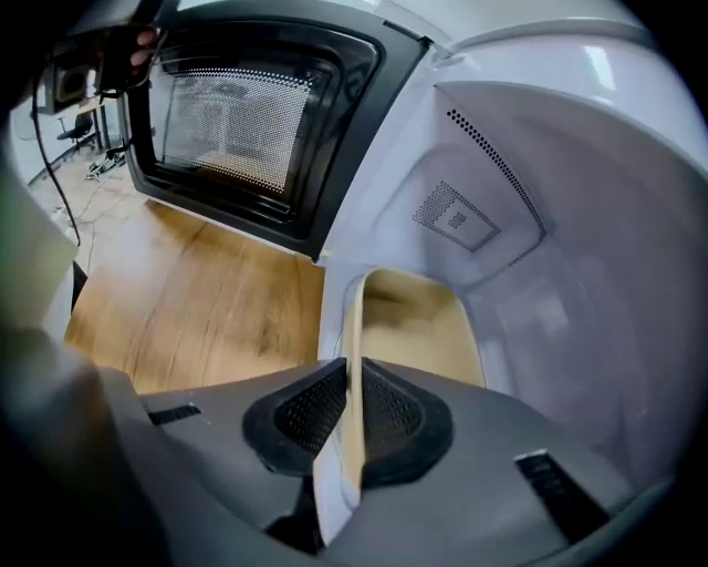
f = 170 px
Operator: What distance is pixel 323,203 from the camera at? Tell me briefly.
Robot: Approximately 15 cm.
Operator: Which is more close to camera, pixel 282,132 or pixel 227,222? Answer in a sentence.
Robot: The nearer one is pixel 282,132.
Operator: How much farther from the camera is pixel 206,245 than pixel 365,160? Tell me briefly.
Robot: Roughly 5 cm farther from the camera.
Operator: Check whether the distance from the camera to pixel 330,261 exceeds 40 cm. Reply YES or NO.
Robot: NO
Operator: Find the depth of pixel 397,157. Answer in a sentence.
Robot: Its depth is about 11 cm.
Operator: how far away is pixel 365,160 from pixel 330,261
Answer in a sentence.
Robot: The distance is about 12 cm.
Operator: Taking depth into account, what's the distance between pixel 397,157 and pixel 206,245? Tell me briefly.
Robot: Close to 22 cm.
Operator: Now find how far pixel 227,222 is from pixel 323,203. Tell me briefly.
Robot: Just about 13 cm.
